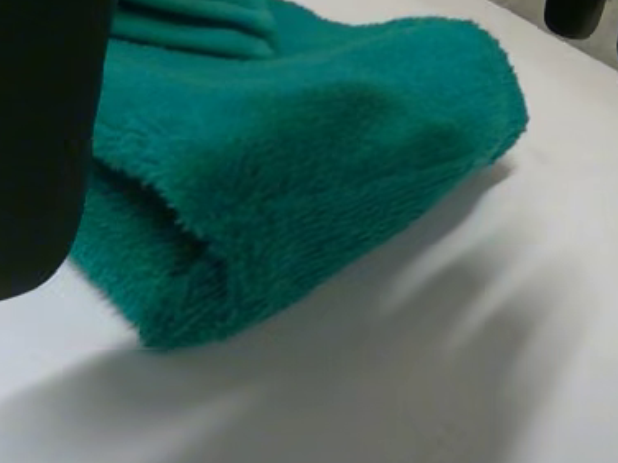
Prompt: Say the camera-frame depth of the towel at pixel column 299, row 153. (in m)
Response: 0.175

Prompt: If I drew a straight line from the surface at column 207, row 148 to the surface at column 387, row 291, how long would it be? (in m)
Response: 0.074

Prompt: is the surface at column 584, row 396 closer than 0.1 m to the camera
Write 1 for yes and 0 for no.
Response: 0

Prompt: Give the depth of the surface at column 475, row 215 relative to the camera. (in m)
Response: 0.256

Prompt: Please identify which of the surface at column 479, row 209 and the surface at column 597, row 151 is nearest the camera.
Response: surface at column 479, row 209

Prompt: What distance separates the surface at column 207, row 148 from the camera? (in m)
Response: 0.160

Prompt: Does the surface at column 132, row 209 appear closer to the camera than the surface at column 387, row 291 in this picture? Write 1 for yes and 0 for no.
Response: 1

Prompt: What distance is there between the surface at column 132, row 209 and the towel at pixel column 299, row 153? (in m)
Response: 0.045

